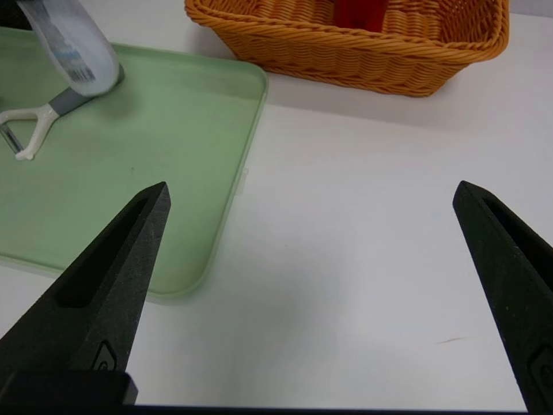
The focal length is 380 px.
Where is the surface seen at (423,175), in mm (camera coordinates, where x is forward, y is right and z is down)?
(356, 141, -31)

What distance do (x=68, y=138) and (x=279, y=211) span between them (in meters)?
0.234

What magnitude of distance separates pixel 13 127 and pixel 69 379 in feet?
1.427

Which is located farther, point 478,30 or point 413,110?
point 413,110

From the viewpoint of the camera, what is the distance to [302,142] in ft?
1.244

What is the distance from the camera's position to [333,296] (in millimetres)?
305

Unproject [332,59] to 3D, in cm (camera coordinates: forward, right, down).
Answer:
(37.0, 5.6, -14.6)

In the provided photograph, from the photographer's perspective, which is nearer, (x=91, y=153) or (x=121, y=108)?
(x=91, y=153)

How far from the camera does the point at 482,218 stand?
99 millimetres

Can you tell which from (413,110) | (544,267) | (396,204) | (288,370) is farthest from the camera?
(413,110)

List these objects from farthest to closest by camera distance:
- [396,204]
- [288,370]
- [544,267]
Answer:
1. [396,204]
2. [288,370]
3. [544,267]

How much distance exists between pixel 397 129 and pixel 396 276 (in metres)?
0.157

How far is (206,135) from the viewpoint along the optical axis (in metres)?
0.383

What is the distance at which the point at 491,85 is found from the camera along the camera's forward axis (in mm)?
409

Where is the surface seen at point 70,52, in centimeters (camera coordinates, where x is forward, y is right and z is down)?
(31.4, -17.4, -13.0)

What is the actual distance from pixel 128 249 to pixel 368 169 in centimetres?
30.6

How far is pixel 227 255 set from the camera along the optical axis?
1.063 feet

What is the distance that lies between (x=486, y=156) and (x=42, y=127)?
1.475ft

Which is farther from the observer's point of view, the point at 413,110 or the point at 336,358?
the point at 413,110

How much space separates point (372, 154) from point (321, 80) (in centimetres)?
10.9

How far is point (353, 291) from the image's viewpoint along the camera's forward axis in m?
0.306

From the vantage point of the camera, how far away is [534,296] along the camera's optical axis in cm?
7.6

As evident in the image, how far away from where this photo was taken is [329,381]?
0.275 metres
